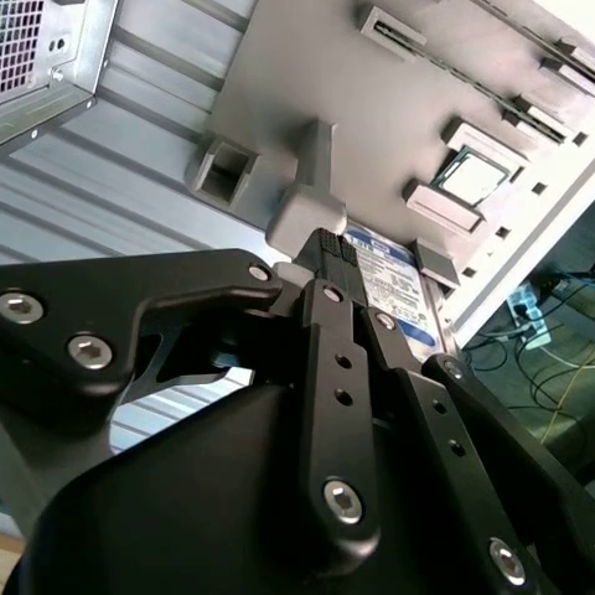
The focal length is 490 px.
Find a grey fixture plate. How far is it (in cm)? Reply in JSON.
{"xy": [305, 67], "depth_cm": 30.8}
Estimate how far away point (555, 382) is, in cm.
151.4
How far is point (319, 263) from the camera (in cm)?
14.7
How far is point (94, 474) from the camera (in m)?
0.06
